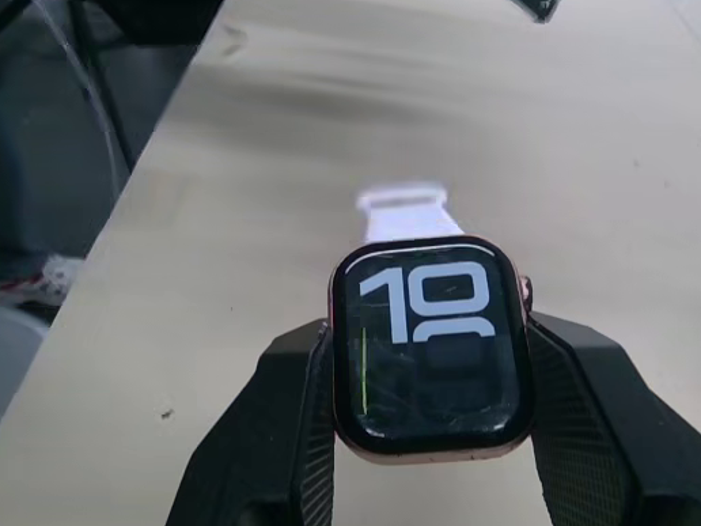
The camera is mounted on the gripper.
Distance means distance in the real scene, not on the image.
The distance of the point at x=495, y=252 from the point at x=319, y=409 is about 4.4 centimetres.
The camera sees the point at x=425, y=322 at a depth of 9.1 centimetres.
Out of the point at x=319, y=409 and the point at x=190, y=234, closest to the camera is the point at x=319, y=409.
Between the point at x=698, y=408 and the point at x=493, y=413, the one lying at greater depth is the point at x=698, y=408.
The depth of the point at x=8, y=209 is 94.9 centimetres.
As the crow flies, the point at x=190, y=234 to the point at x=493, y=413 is 19.0 centimetres.
